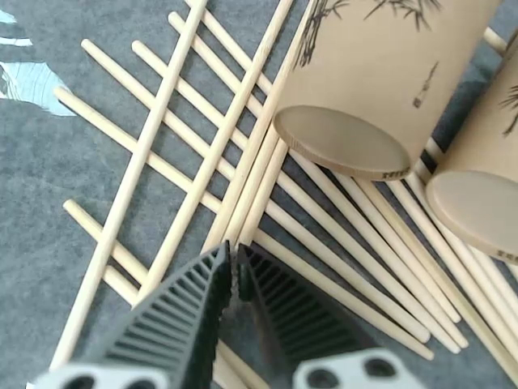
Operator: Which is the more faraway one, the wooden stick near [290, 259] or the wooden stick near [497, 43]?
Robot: the wooden stick near [497, 43]
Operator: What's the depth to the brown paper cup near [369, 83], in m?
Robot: approx. 0.106 metres
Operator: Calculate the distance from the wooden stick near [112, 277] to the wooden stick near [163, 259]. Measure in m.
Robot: approx. 0.019 metres
